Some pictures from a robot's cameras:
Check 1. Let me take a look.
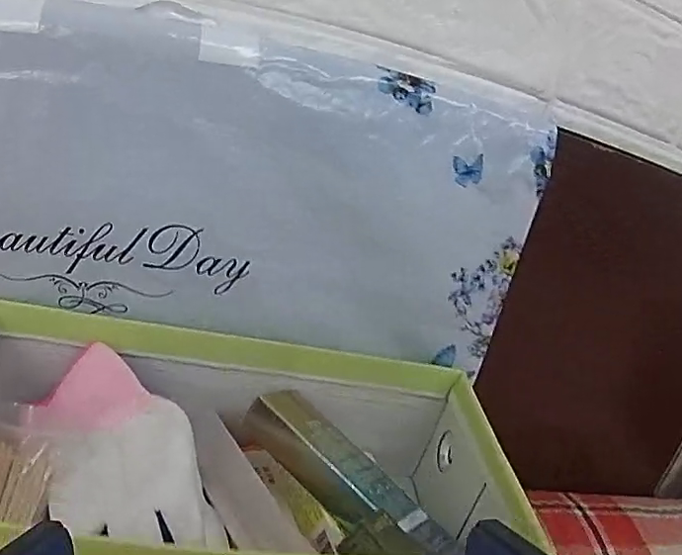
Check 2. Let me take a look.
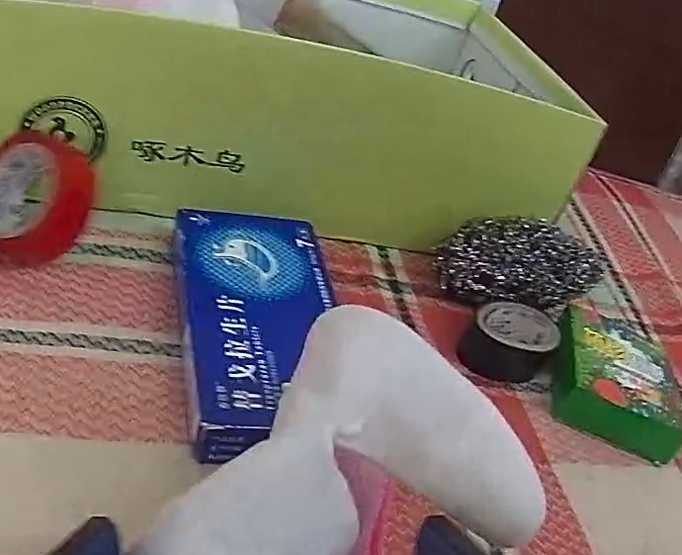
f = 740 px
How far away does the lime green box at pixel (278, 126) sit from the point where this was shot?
~28.6 cm
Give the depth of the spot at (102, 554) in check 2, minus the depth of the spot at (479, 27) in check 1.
-26.9 cm
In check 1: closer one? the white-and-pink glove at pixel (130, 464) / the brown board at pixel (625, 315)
the white-and-pink glove
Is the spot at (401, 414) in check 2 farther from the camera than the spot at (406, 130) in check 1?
no
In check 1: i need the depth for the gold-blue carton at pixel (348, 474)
~36.4 cm
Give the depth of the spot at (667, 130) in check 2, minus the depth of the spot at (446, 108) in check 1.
16.7 cm
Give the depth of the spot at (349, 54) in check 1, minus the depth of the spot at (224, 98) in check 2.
10.7 cm
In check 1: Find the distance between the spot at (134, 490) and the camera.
~30.8 cm
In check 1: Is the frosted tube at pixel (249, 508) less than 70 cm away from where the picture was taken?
yes
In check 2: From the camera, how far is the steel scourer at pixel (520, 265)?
~31.3 cm
